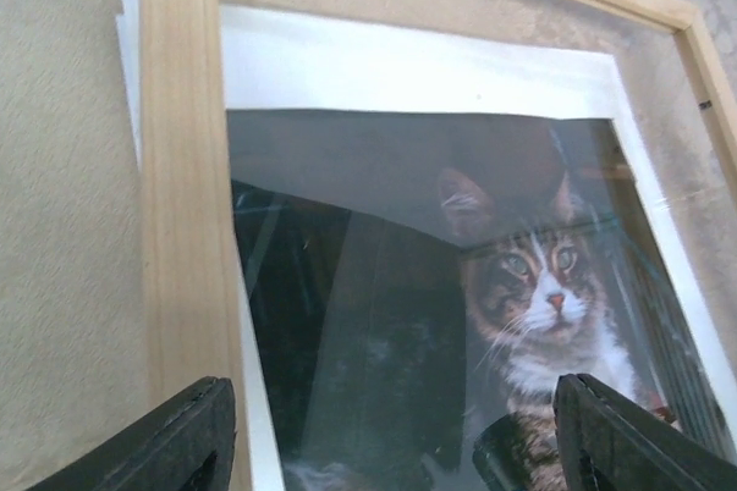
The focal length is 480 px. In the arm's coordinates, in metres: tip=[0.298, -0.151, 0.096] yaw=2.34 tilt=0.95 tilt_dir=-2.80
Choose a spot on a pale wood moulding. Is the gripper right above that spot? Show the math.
Pale wood moulding: at (190, 264)
Spot straight below the gripper: (277, 413)
Error right in the image ≈ -0.035 m
Error up in the image ≈ 0.044 m
Image right, in the arm's axes = (cos(yaw), sin(yaw)) = (cos(2.34), sin(2.34)) = (-0.696, 0.718)
Image up, in the arm's axes = (-sin(yaw), cos(yaw)) = (-0.718, -0.696)
Move = error right × image right + error up × image up = -0.035 × (-0.696, 0.718) + 0.044 × (-0.718, -0.696) = (-0.007, -0.056) m
Goal = tip + move = (0.298, -0.151) + (-0.007, -0.056) = (0.291, -0.207) m
Distance to move = √((-0.007)² + (-0.056)²) = 0.056 m
Lined up (within 0.02 m)? 0.056 ≥ 0.02, so no
